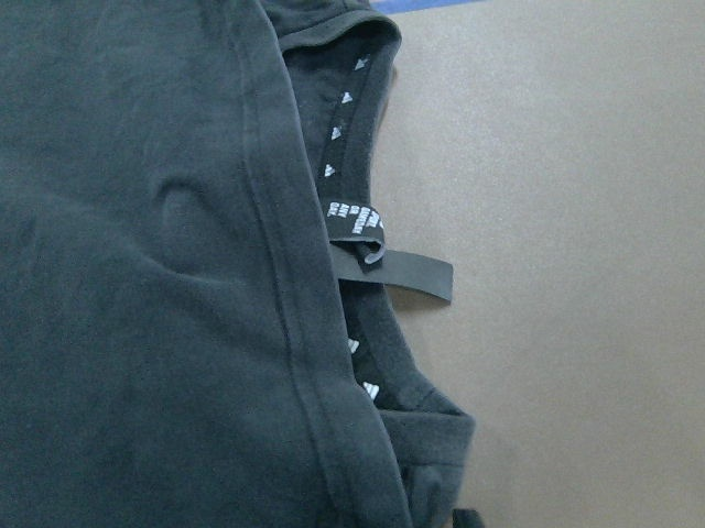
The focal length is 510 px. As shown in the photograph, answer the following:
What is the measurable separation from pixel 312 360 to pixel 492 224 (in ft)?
0.306

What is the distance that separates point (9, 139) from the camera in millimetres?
234

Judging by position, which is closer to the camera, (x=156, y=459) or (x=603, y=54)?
(x=156, y=459)

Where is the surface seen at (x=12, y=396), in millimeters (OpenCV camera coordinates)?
(-123, 48, 183)

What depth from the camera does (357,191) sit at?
0.213 m

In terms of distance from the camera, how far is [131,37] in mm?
244

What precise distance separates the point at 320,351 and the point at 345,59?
149 millimetres

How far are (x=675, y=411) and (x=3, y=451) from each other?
0.232 meters

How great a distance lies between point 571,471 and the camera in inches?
6.62

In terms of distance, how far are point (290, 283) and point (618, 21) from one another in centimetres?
20.8

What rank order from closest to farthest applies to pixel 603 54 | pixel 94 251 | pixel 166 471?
pixel 166 471, pixel 94 251, pixel 603 54

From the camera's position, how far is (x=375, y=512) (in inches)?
5.61

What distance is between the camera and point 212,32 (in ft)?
0.782

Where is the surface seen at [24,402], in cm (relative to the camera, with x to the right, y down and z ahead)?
(-11.7, 5.0, 18.1)

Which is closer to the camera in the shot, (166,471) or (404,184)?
(166,471)

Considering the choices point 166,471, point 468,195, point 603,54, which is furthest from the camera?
point 603,54

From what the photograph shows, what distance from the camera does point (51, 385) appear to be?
18.1 cm

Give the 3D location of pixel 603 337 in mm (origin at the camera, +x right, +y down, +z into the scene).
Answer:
(91, 27, 185)

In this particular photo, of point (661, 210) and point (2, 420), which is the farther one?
point (661, 210)

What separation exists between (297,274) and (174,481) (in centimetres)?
7.7

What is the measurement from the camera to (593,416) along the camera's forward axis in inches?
6.87

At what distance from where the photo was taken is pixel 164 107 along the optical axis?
213mm

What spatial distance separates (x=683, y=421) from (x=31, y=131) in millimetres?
291
